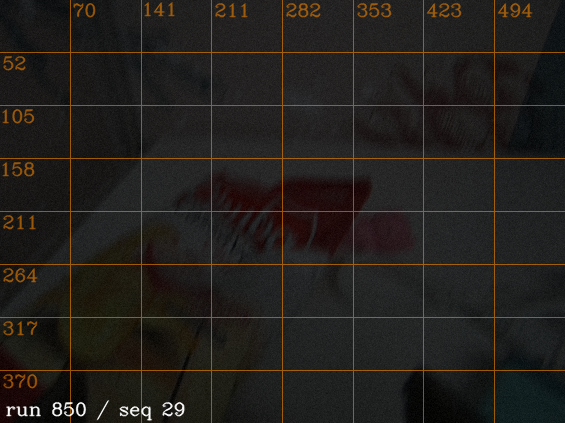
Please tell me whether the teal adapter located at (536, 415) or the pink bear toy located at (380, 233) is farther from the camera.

the pink bear toy

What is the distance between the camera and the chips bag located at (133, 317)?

17.1 cm

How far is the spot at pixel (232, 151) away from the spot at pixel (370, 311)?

28.3 cm

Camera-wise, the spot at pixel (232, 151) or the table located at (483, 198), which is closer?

the table located at (483, 198)

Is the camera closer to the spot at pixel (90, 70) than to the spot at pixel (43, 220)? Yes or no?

no

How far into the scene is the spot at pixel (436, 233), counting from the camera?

32.5 cm

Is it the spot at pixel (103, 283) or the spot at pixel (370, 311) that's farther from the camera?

the spot at pixel (370, 311)

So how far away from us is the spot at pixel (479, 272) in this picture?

29.0 cm

